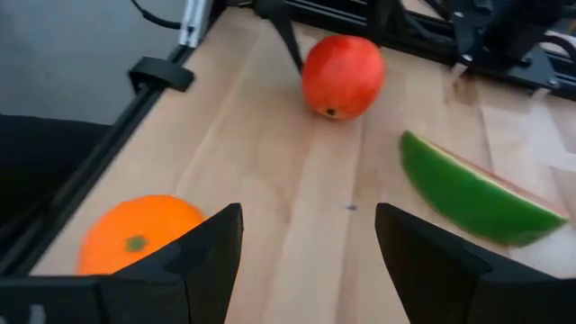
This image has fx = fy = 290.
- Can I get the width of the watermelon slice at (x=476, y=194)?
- around 5.1 cm
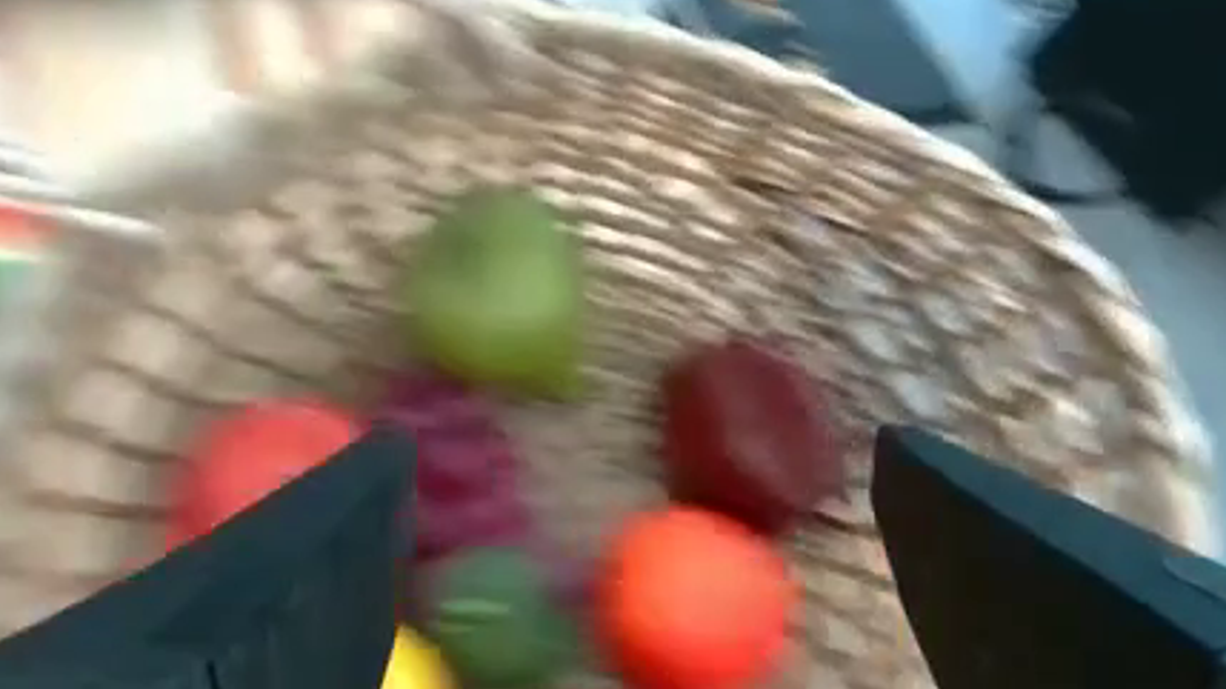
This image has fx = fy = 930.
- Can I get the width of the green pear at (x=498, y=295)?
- around 7.1 cm
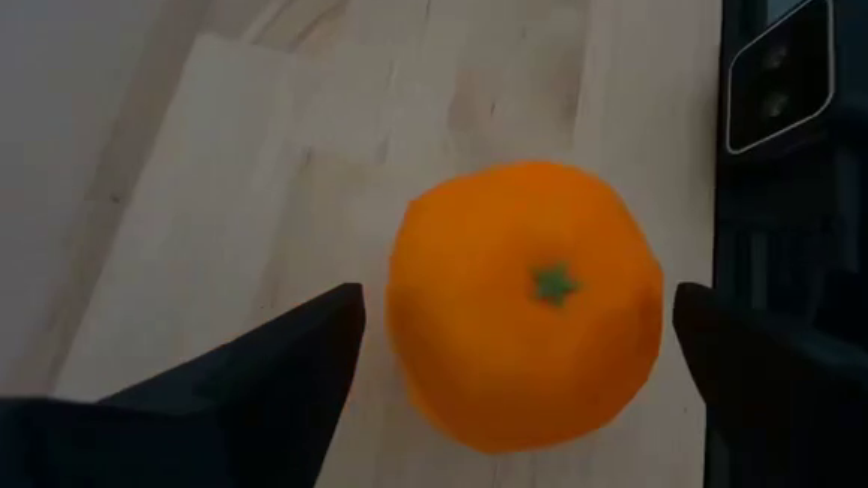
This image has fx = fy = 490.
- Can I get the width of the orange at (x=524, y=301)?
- around 6.9 cm
